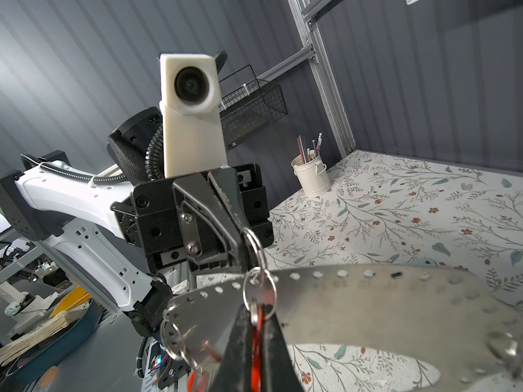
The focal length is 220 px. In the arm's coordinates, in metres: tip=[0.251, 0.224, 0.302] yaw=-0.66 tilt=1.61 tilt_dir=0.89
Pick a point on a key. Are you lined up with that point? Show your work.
Key: at (255, 359)
Going straight down, the gripper lands at: (255, 316)
Gap right in the picture ≈ 0.006 m
Gap up in the picture ≈ -0.024 m
Picture right, in the arm's axes = (cos(yaw), sin(yaw)) = (cos(-0.66), sin(-0.66)) = (0.790, -0.613)
Picture up, in the arm's axes = (-sin(yaw), cos(yaw)) = (0.613, 0.790)
Move = gap right × picture right + gap up × picture up = 0.006 × (0.790, -0.613) + (-0.024) × (0.613, 0.790) = (-0.010, -0.023) m
New position = tip + move = (0.251, 0.224) + (-0.010, -0.023) = (0.241, 0.201) m
Distance to move = √((-0.010)² + (-0.023)²) = 0.025 m
Lined up (within 0.02 m)? 0.025 ≥ 0.02, so no
